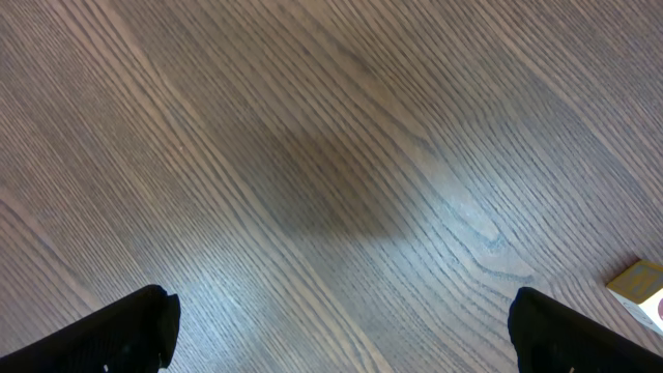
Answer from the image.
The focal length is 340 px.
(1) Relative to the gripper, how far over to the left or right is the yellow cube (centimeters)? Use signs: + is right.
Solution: 19.2
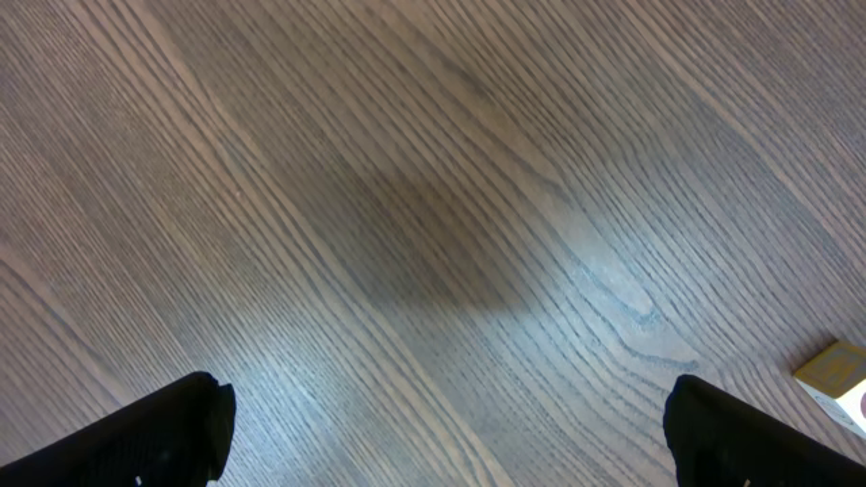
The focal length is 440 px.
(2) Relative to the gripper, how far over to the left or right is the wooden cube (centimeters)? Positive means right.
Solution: 19.2
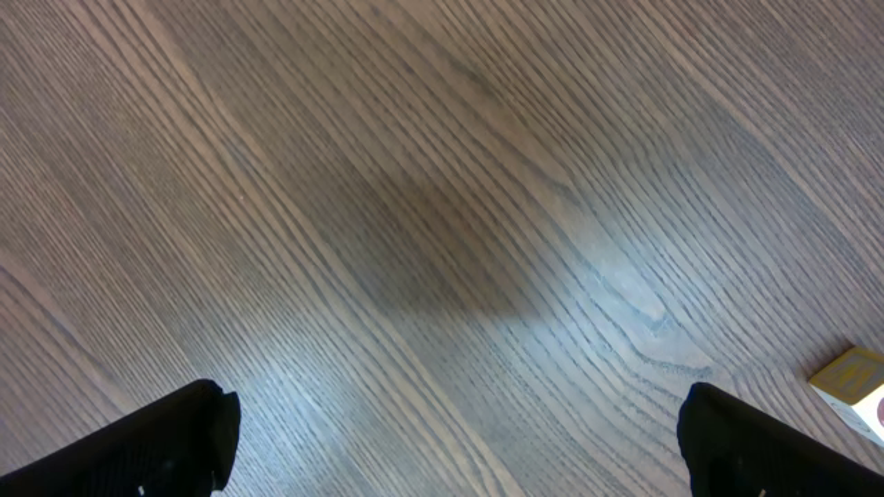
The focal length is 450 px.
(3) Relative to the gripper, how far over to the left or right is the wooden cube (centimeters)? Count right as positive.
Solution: 19.2
